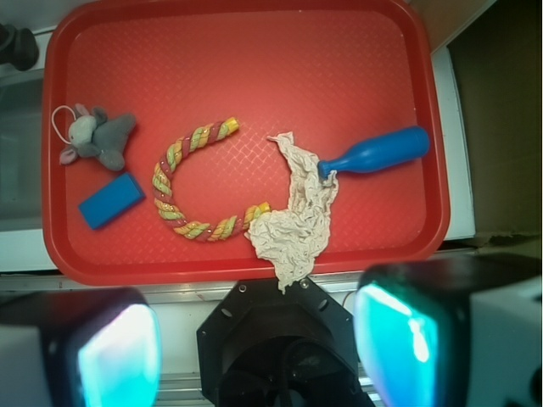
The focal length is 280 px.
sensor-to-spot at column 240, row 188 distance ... 27.6 cm
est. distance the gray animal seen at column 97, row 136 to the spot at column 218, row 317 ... 20.4 cm
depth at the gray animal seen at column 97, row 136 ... 25.9 cm
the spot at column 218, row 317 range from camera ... 25.1 cm
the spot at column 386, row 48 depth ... 28.5 cm
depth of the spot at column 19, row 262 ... 28.7 cm
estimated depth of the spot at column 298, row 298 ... 25.2 cm
